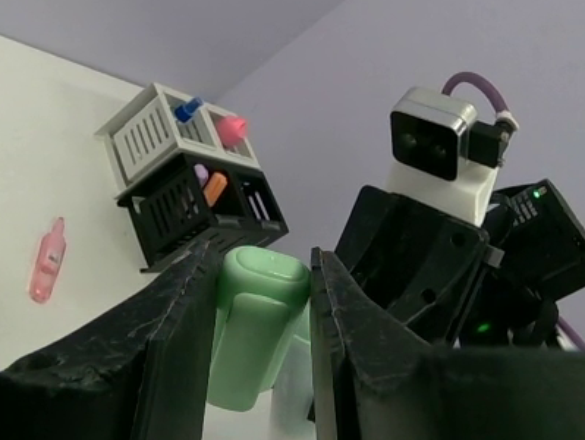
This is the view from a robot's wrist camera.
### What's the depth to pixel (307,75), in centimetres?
103.0

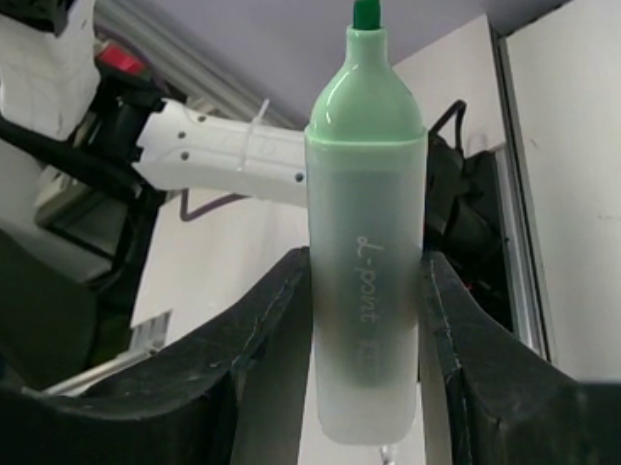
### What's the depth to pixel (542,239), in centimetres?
53.9

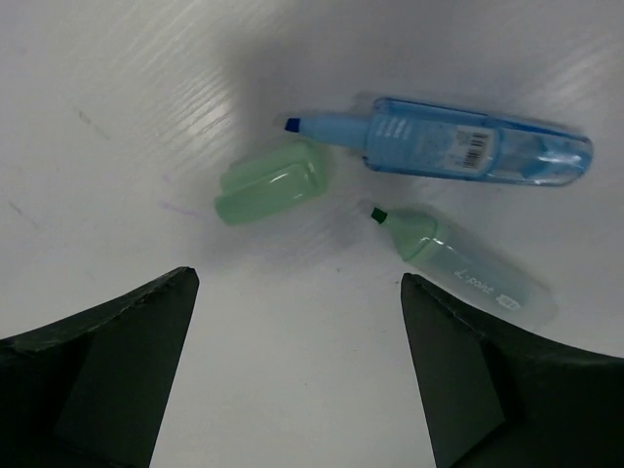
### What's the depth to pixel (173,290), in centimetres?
12.9

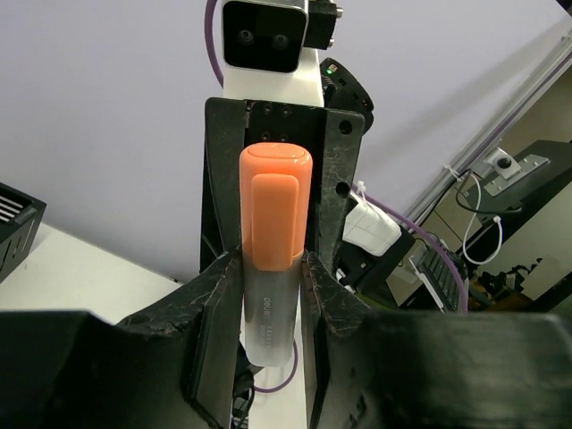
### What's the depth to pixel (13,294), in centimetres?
57.3

